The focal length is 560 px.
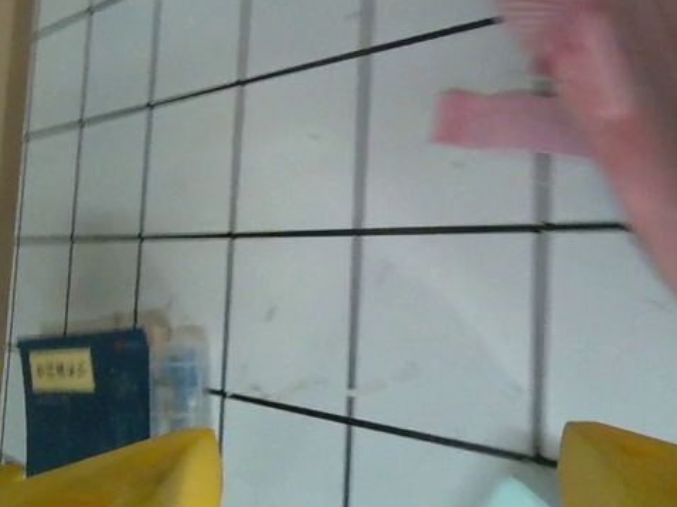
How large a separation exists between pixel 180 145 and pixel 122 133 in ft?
0.254

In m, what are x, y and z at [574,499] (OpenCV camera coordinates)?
(0.036, 0.038, 0.084)

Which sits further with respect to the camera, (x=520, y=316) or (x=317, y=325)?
(x=317, y=325)

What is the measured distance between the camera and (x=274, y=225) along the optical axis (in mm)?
339

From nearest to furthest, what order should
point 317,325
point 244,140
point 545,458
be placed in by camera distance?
point 545,458 → point 317,325 → point 244,140

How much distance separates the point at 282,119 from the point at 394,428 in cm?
19.0

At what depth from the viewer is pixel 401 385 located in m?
0.277

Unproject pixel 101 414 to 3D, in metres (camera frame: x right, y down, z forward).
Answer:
(-0.173, 0.118, 0.419)

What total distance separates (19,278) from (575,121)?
512 millimetres

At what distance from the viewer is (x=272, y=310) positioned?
1.100 ft

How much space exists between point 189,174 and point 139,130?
0.247 feet

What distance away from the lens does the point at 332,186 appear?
31.4 cm

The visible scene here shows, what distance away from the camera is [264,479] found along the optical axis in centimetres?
33.0

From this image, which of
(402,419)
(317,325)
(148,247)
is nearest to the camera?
(402,419)

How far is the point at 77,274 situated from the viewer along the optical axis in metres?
0.477

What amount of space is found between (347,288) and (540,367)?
0.110m

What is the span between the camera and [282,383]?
0.326 m

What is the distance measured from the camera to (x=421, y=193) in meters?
0.278

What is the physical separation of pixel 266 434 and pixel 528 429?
0.520 ft

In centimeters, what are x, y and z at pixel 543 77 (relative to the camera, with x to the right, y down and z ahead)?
(9.1, -7.9, 24.3)

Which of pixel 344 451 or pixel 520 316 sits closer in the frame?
pixel 520 316

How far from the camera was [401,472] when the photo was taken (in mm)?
273

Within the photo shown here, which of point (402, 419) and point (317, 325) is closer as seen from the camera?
point (402, 419)
